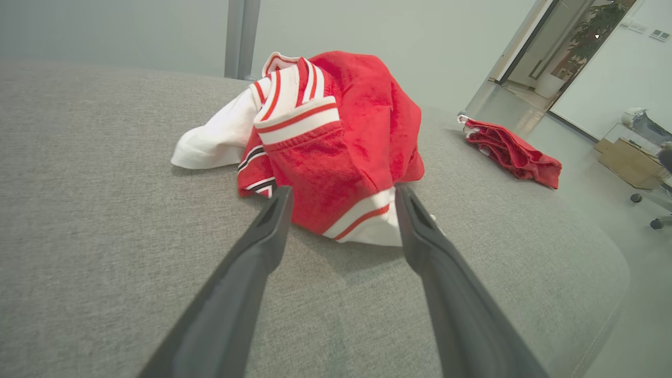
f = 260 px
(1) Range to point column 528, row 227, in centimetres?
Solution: roughly 32.1 cm
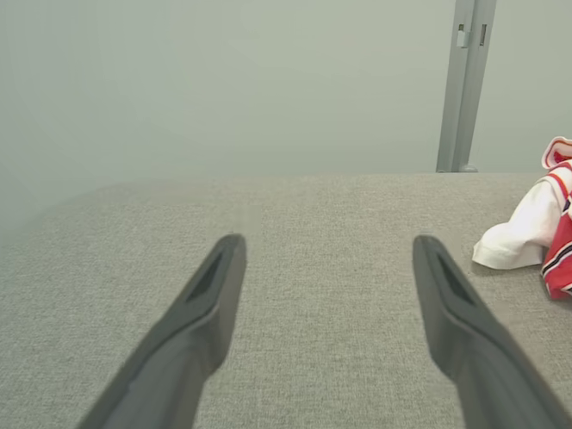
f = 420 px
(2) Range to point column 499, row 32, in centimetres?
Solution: roughly 70.2 cm
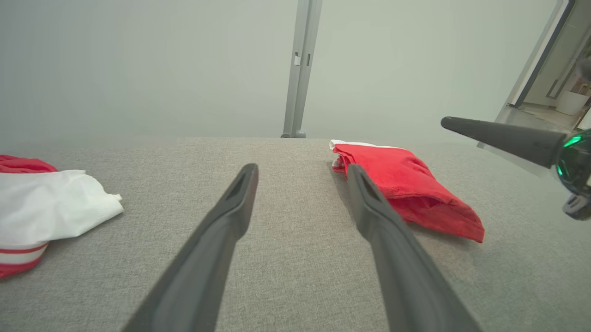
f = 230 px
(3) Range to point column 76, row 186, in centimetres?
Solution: roughly 22.4 cm
